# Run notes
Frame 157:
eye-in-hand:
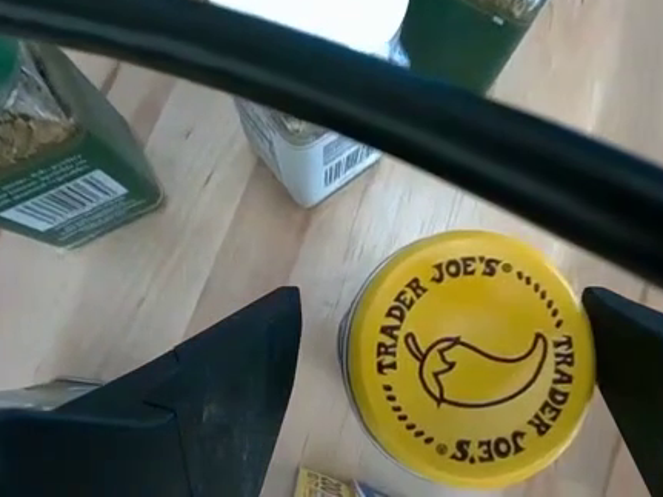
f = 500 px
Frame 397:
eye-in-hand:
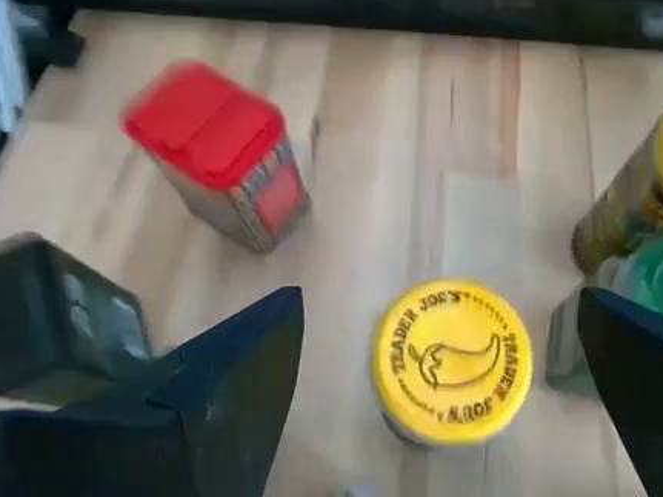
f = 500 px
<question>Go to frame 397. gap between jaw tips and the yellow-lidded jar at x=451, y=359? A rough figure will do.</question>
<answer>Estimated at 0.04 m.</answer>
